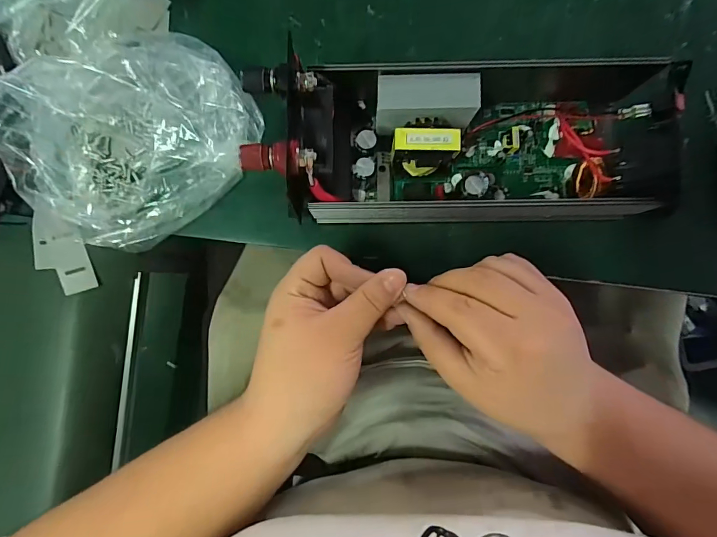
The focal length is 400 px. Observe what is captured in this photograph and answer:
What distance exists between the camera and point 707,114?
12.69 inches

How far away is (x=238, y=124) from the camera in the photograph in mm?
282

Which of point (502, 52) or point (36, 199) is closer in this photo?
point (36, 199)

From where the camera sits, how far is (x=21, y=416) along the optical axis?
1.076 feet

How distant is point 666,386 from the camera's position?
0.400 m

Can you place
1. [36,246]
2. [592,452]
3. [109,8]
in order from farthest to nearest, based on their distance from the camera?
[36,246]
[109,8]
[592,452]

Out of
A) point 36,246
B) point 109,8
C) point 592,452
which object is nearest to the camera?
point 592,452

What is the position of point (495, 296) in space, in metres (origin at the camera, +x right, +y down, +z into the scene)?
(0.076, 0.016, 0.221)

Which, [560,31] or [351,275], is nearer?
[351,275]

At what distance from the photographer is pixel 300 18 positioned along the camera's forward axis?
32.9cm

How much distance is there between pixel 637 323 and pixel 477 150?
27.1 centimetres

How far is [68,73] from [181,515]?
0.937ft

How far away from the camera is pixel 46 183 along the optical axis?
0.303 m

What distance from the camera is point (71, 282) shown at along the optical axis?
31.5cm

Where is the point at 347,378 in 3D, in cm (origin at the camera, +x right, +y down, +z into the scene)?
(-0.6, 6.6, 23.8)

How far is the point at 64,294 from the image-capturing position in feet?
1.032

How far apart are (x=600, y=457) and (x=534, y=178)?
0.200 metres

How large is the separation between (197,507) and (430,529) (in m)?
0.128

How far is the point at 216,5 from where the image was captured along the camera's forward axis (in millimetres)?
330

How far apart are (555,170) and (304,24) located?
237 mm

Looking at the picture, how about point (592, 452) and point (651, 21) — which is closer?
point (592, 452)

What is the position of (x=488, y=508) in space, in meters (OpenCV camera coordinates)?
(0.081, 0.149, 0.246)

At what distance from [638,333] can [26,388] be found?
22.59 inches
